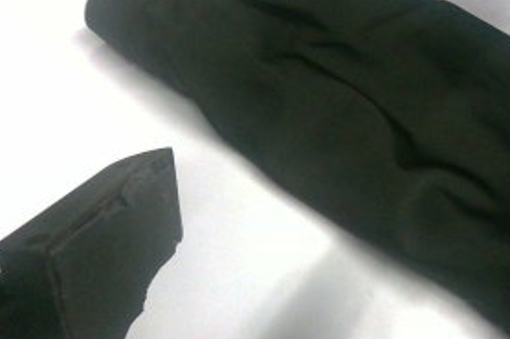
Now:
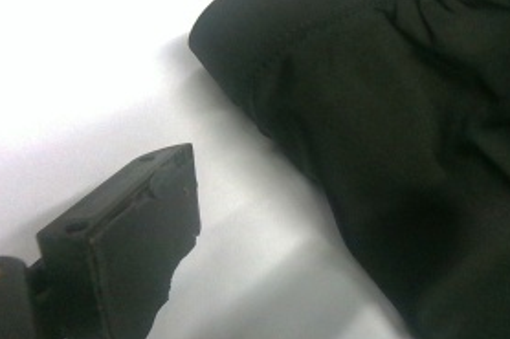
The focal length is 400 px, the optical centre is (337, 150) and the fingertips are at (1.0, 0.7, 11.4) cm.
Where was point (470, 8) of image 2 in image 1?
out of view
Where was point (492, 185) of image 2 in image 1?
[315, 77]
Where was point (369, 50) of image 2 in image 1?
[209, 3]
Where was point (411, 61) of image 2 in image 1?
[243, 7]
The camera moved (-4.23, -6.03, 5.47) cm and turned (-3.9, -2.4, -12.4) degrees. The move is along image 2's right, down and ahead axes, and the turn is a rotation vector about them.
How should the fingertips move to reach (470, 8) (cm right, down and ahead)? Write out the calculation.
Match in image 1: out of view, so can't triangulate
Depth ≈ 17.3 cm
Right of the camera = (x - centre x) * depth / focal length = (470 - 337) * 17.3 / 400 = 5.8 cm
Down from the camera = (y - centre y) * depth / focal length = (8 - 150) * 17.3 / 400 = -6.1 cm
Offset = (right, down, depth) - fingertips = (5.8, -6.1, 17.3) - (1.0, 0.7, 11.4) = (4.8, -6.8, 5.9) cm
Between the fingers? no
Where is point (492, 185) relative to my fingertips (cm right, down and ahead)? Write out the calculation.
Match in image 1: (315, 77)
Lens distortion: small
Corrected for the turn = (315, 77) rotated by (3.9, 2.4, 12.4) degrees = (351, 47)
Parallax in x = 351 - 492 = -141 px
Pixels from centre = 351 - 337 = 14 px
Depth = (focal length * move right - pixels from centre * move ahead) / parallax = (400 * (-4.23) - 14 * 5.47) / (-141) = (-1692 - 76.58) / (-141) = -1768.58 / (-141) = 12.5 cm
Right of the camera = (x - centre x) * depth / focal length = (492 - 337) * 12.5 / 400 = 4.8 cm
Down from the camera = (y - centre y) * depth / focal length = (185 - 150) * 12.5 / 400 = 1.1 cm
Offset = (right, down, depth) - fingertips = (4.8, 1.1, 12.5) - (1.0, 0.7, 11.4) = (3.8, 0.4, 1.1) cm
Between the fingers? maybe
